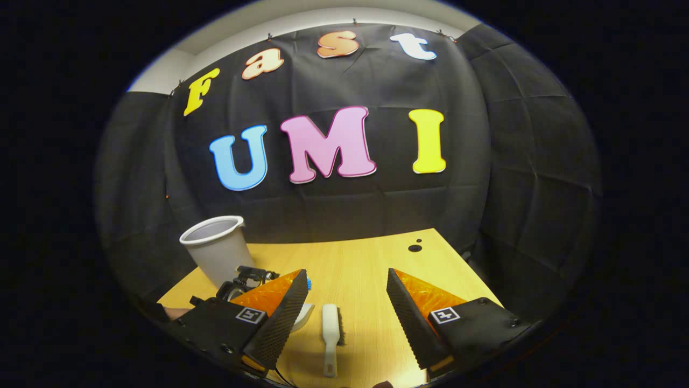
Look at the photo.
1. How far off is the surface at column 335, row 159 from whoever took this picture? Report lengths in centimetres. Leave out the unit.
72.2
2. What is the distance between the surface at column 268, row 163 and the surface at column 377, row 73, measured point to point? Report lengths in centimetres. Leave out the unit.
69.8
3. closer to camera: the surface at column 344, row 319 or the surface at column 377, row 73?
surface at column 344, row 319
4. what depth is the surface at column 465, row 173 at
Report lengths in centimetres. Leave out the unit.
72.6
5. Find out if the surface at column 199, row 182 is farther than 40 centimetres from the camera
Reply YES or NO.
YES
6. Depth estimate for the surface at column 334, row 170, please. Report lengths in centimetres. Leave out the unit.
73.6
